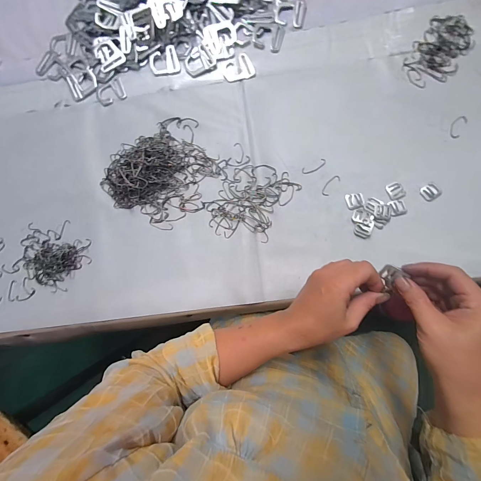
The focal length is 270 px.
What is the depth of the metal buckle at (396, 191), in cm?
41.0
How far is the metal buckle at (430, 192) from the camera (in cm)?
40.6
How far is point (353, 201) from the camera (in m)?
0.41
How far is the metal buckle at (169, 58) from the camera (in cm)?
47.9
